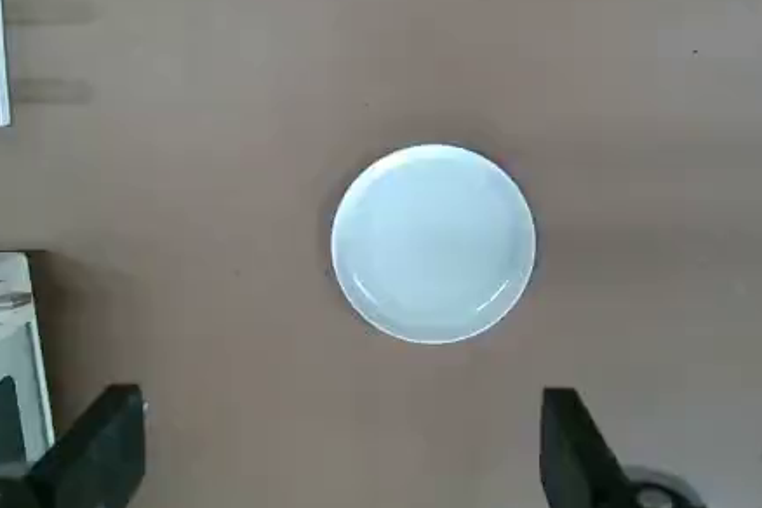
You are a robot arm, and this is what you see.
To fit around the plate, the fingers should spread 185 mm.
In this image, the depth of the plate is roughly 622 mm.
